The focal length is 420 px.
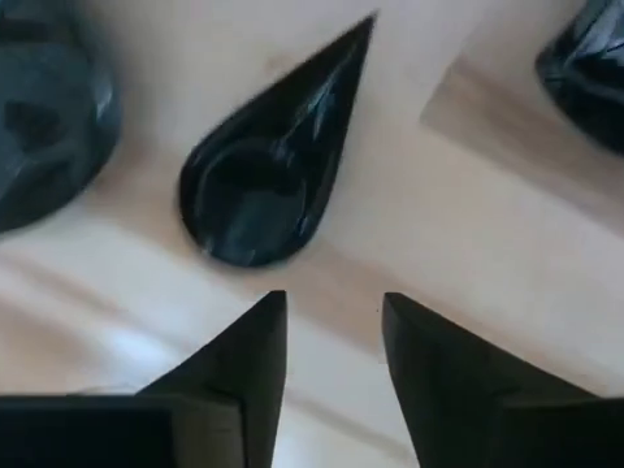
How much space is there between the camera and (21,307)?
0.617 feet

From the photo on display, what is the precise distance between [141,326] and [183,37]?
0.124 metres

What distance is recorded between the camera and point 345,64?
0.432 feet

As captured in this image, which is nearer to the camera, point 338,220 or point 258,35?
point 258,35

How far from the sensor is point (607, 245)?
16.1cm

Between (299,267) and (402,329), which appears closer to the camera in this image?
(402,329)

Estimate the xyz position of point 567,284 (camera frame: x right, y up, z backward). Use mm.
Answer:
(100, -20, -170)

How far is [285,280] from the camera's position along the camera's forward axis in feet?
0.572

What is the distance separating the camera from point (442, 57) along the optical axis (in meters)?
0.140

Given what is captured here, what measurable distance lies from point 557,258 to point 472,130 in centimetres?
6.1

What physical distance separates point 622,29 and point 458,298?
0.348 ft

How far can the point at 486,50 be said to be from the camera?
0.138m

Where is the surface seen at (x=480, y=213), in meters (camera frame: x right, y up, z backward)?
(0.063, 0.008, -0.162)

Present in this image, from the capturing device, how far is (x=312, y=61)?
0.436 ft

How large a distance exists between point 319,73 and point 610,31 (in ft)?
0.247

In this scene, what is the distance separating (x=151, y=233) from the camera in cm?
16.9

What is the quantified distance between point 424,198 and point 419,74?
0.044 meters

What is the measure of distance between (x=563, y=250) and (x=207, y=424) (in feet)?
0.531

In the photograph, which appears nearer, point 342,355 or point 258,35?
point 258,35

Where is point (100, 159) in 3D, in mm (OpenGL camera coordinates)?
(-78, 28, -151)

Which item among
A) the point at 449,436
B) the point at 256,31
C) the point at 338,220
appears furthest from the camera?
the point at 338,220

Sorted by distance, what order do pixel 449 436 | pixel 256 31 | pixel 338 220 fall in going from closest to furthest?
pixel 449 436, pixel 256 31, pixel 338 220

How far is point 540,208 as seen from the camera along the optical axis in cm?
15.8
